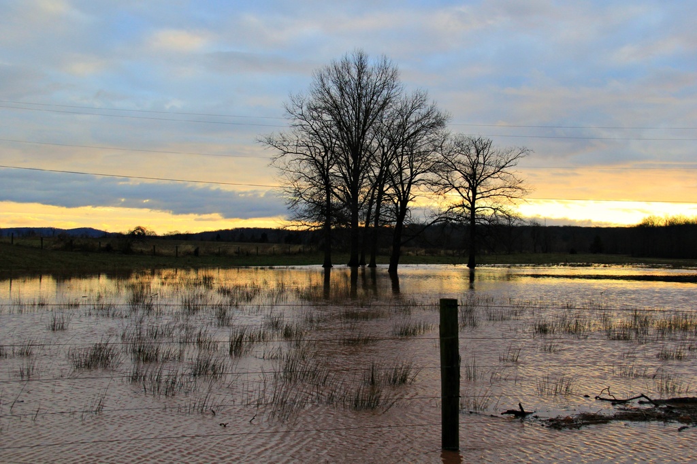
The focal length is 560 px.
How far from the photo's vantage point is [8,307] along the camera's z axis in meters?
16.4

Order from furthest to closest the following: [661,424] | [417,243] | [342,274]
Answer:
[417,243] > [342,274] > [661,424]

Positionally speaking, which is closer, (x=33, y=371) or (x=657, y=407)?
(x=657, y=407)

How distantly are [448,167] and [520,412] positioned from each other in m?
40.8

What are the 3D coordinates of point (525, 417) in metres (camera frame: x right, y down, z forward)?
(2.25, 2.36, 7.10)

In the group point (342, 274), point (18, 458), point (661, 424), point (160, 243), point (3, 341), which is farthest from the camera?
point (160, 243)

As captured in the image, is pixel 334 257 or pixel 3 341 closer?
pixel 3 341

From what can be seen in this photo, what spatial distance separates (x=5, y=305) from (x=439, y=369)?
13808 mm

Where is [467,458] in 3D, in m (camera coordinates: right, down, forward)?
(1.25, 2.37, 5.84)

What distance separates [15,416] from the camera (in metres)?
6.89

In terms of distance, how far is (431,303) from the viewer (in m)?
19.7

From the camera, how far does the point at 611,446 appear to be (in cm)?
615

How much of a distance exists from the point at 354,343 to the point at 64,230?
56210 mm

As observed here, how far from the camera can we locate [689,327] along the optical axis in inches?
555

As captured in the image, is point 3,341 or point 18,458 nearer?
point 18,458

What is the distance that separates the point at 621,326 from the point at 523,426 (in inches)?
349

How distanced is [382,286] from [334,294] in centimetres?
611

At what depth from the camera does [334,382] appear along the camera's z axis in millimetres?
8727

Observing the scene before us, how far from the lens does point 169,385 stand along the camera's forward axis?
8.18 meters

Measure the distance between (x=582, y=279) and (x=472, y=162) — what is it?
19.4 metres

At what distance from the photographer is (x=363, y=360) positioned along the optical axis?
410 inches

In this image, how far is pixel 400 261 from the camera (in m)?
64.3

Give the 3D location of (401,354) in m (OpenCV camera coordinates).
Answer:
(1.04, 2.38, 10.90)
